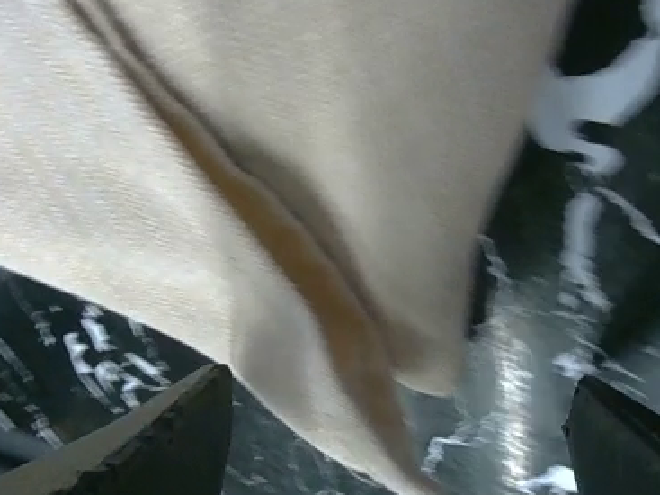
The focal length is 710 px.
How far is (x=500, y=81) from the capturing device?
104 millimetres

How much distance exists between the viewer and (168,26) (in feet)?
0.410

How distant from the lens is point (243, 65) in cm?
12.2

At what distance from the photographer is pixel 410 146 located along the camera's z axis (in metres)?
0.116

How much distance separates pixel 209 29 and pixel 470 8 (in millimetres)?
45

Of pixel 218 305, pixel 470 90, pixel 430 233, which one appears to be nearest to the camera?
pixel 470 90

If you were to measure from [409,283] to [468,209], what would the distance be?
21 mm

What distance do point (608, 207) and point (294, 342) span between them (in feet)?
0.214

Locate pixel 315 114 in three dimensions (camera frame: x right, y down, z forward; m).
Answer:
(-0.002, -0.022, 0.120)

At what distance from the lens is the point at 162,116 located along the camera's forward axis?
0.133 meters

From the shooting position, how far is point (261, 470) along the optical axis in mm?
248

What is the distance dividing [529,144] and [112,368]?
184 mm

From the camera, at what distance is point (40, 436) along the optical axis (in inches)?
13.21

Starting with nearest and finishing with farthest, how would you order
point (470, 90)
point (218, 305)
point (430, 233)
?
point (470, 90)
point (430, 233)
point (218, 305)

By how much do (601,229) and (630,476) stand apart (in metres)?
0.045

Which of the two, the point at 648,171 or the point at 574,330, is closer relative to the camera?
the point at 648,171

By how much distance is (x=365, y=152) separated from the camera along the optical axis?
120 millimetres

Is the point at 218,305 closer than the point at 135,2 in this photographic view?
No

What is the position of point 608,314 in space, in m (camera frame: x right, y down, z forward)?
(0.056, 0.013, 0.136)

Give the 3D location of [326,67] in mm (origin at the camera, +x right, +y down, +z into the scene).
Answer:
(0, -28, 114)

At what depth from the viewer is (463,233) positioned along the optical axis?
12.5cm
